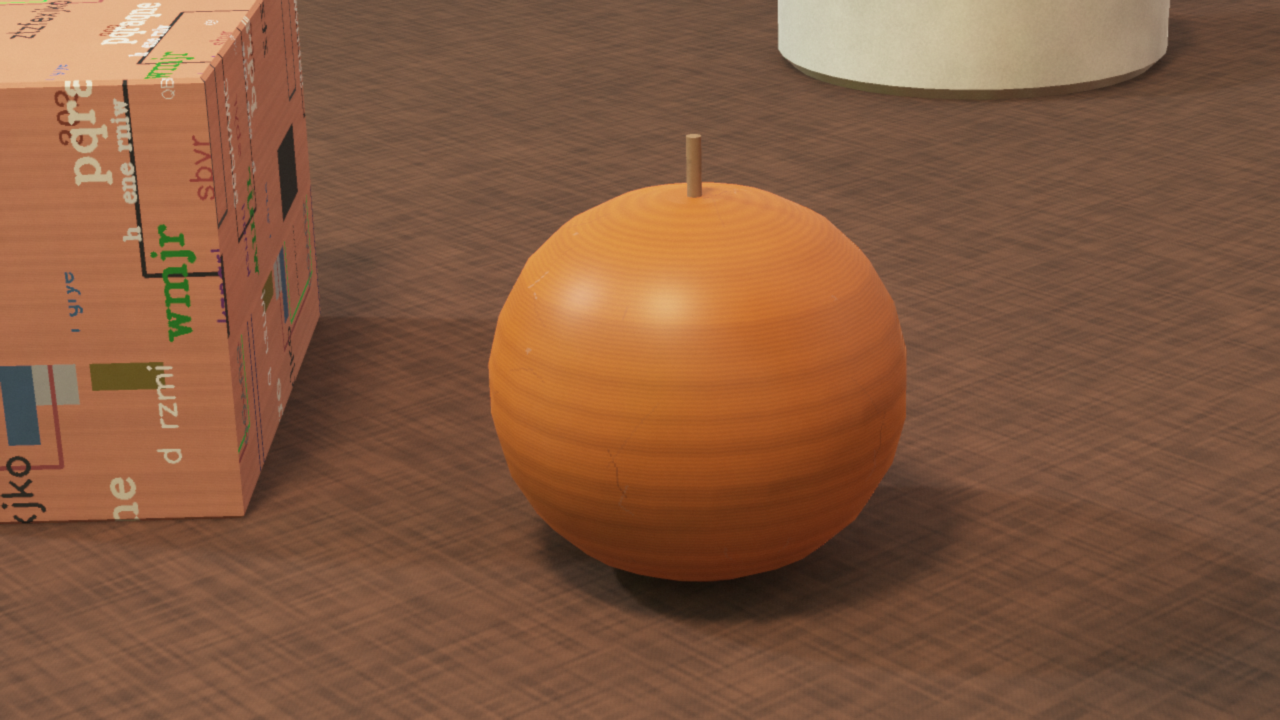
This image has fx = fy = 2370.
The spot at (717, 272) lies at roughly 37.2 cm from the camera.
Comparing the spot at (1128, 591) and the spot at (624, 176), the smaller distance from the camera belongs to the spot at (1128, 591).
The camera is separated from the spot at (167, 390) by 42.5 cm.
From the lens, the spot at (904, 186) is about 62.6 cm away.
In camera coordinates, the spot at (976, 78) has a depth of 70.5 cm.
